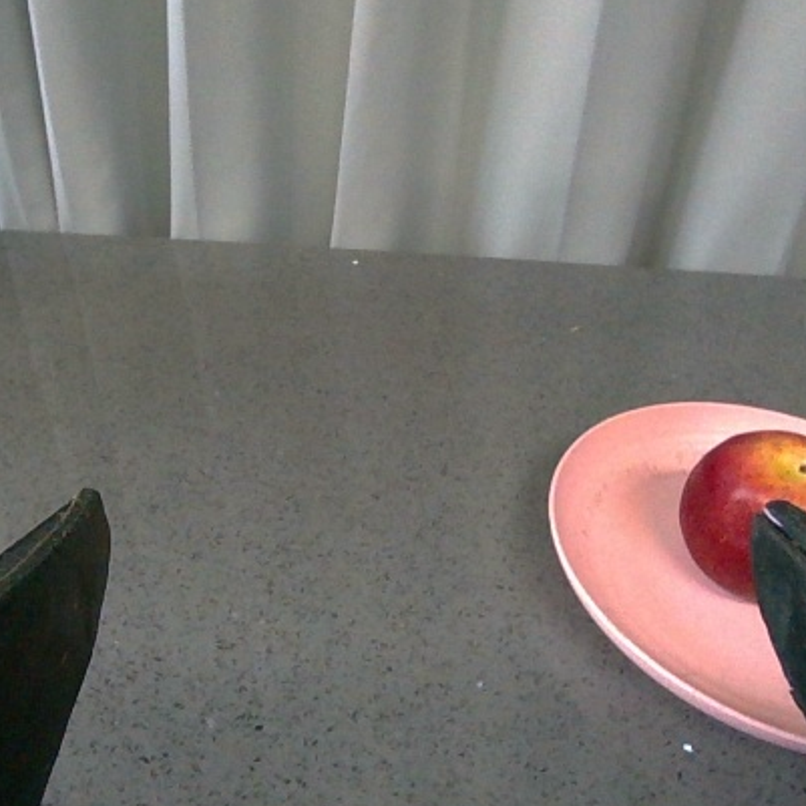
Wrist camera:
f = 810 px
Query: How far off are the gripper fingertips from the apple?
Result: 31.8 cm.
